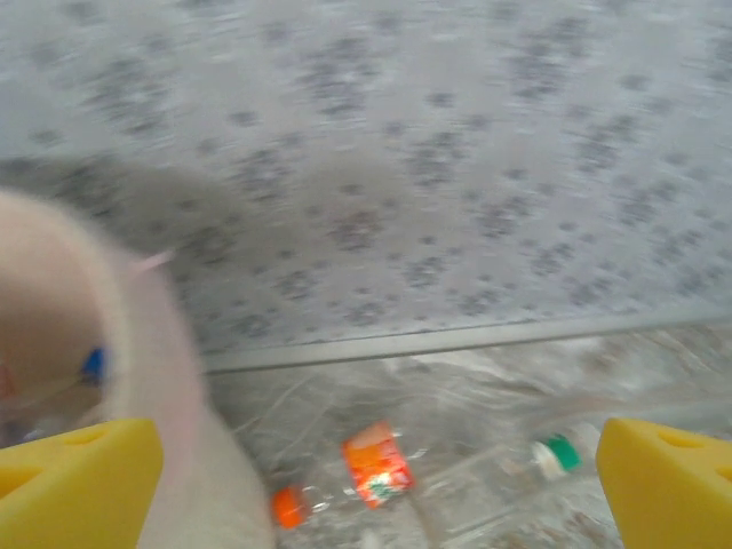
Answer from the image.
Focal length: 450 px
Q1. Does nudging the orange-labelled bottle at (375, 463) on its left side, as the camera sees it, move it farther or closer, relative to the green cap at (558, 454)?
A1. closer

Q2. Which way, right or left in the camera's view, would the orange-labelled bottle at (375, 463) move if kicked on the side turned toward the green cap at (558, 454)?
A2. left

